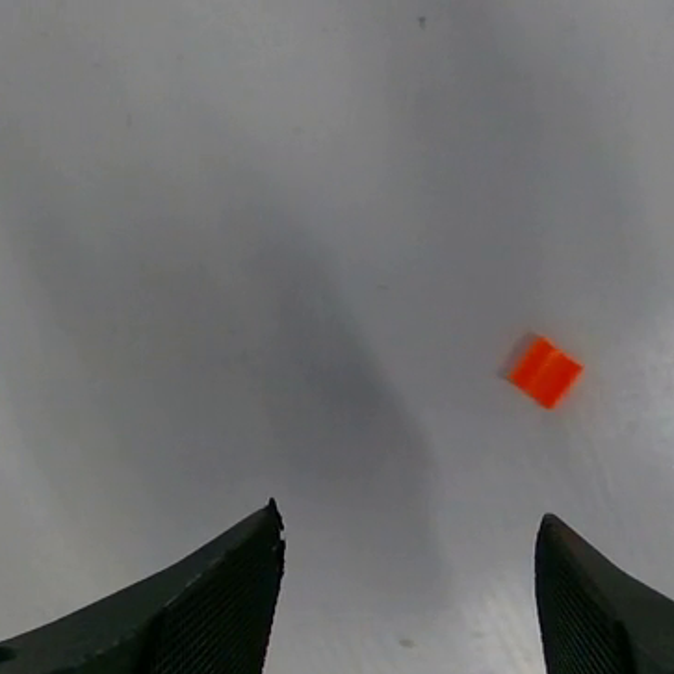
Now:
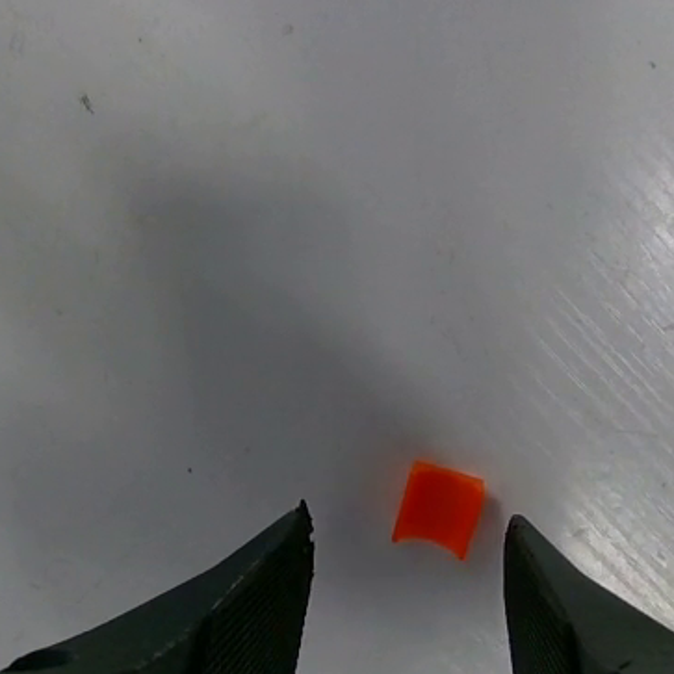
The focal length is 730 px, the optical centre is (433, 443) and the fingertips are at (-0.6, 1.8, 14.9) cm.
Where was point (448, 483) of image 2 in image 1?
[552, 350]
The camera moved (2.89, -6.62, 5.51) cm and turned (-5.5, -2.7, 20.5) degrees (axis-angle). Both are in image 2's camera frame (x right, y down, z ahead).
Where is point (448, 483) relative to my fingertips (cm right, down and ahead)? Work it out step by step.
Match in image 1: (552, 350)
Lens distortion: small
With the camera's turn undone = (552, 350) rotated by (5.5, 2.7, -20.5) degrees = (536, 235)
Shift in y = 235 - 483 = -248 px
Pixels from centre = 235 - 443 = -208 px
Depth = (focal length * move down - pixels from centre * move ahead) / shift = (730 * (-6.62) - (-208) * 5.51) / (-248) = (-4832.6 - (-1146.08)) / (-248) = -3686.52 / (-248) = 14.9 cm
Right of the camera = (x - centre x) * depth / focal length = (448 - 433) * 14.9 / 730 = 0.3 cm
Down from the camera = (y - centre y) * depth / focal length = (483 - 443) * 14.9 / 730 = 0.8 cm
Offset = (right, down, depth) - fingertips = (0.3, 0.8, 14.9) - (-0.6, 1.8, 14.9) = (0.9, -1.0, 0.0) cm
Is that point where the fingertips would close? maybe
